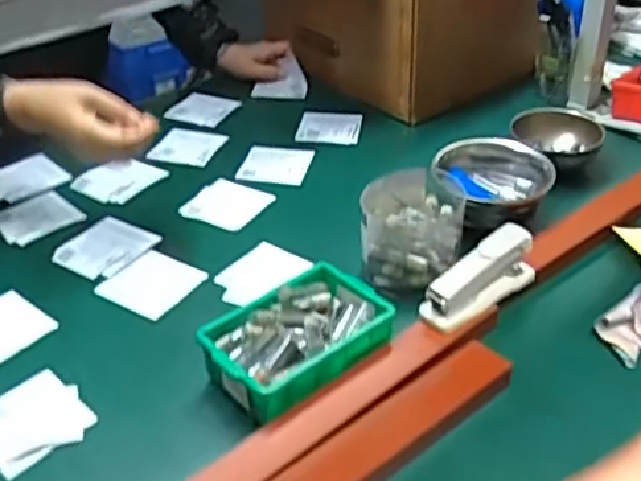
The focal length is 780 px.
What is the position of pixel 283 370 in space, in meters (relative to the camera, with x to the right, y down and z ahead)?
(-0.029, 0.103, 0.614)

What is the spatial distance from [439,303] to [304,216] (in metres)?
0.270

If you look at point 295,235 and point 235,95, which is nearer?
point 295,235

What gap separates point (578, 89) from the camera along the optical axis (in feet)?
3.500

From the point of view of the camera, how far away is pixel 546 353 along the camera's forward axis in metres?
0.671

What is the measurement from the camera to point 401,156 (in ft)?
3.299

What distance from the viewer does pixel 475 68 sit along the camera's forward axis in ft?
3.833

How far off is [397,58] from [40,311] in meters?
0.531

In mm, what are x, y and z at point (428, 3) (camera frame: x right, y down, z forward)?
(143, -314, 1022)

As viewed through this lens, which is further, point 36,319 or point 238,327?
point 36,319

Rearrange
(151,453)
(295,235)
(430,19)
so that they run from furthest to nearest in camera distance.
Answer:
1. (430,19)
2. (295,235)
3. (151,453)

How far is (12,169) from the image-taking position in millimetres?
973

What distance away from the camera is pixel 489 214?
77.7 centimetres

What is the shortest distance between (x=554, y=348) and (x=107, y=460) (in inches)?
15.15

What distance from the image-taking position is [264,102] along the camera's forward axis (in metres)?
1.115

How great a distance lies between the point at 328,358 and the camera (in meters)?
0.619

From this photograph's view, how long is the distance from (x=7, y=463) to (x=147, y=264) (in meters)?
0.256

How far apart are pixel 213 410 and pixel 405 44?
1.764 ft

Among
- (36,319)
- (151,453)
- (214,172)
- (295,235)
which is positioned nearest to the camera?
(151,453)

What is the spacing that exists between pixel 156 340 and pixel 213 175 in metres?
0.295

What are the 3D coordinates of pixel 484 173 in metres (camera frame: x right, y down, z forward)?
(0.181, -0.074, 0.853)

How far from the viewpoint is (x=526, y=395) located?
2.052 ft

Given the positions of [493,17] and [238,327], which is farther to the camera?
[493,17]
